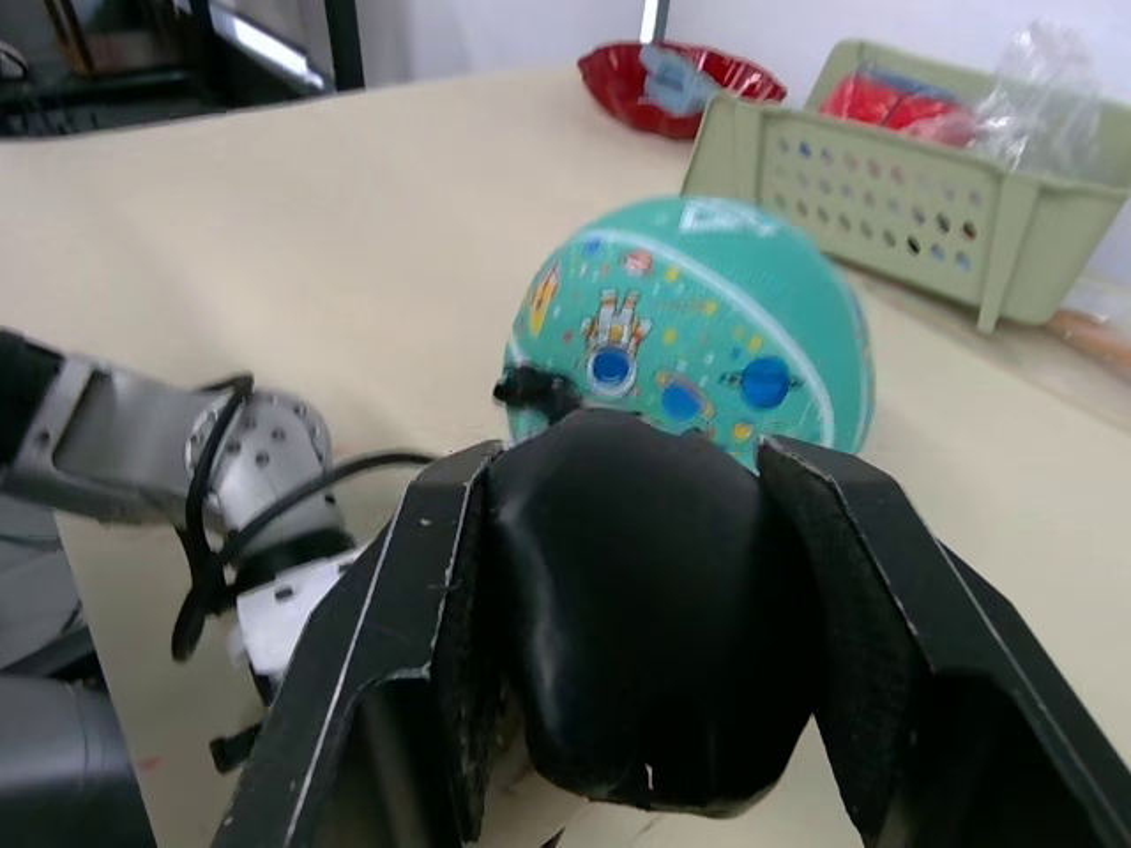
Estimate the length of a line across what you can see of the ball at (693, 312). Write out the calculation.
Real size ~ 15.2 cm
Endpoints: (550, 256), (874, 384)
Size in pixels = sqrt((874 - 550)**2 + (384 - 256)**2) = 348 px
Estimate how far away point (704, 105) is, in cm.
69.8
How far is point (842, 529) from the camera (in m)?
0.069
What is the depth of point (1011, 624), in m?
0.060
